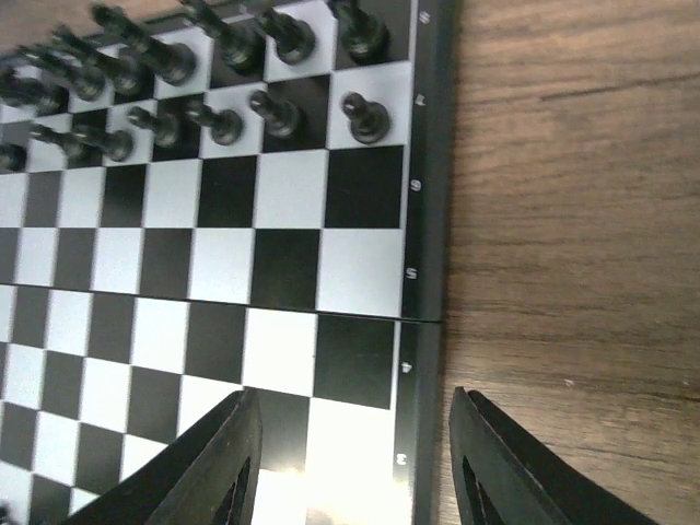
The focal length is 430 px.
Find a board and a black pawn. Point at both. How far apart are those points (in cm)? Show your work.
Board: at (173, 279), depth ~ 19.3 cm
Black pawn: at (370, 123), depth ~ 15.4 cm
Difference in the image plane ~ 10.5 cm
Depth difference = 19.3 - 15.4 = 3.9 cm
Total distance = sqrt(difference in the image plane**2 + depth difference**2) = sqrt(10.5**2 + 3.9**2) = 11.2 cm
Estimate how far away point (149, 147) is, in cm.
20.6
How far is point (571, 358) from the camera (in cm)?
14.5
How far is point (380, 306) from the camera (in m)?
0.156
